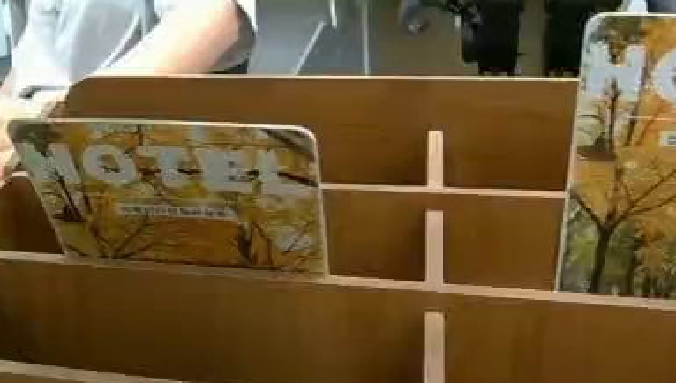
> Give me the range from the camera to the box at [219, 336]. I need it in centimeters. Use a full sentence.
The camera is separated from the box at [219, 336] by 15.0 cm.
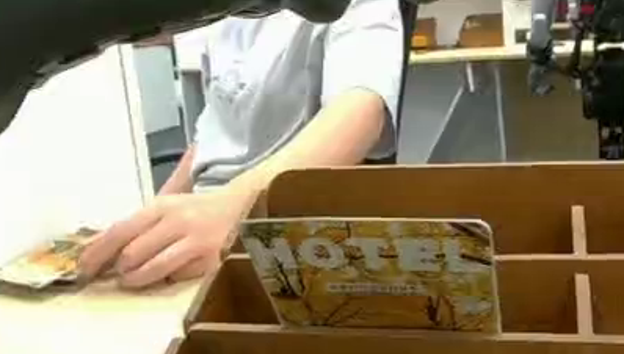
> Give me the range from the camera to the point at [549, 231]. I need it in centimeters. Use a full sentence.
The camera is separated from the point at [549, 231] by 19.2 cm.
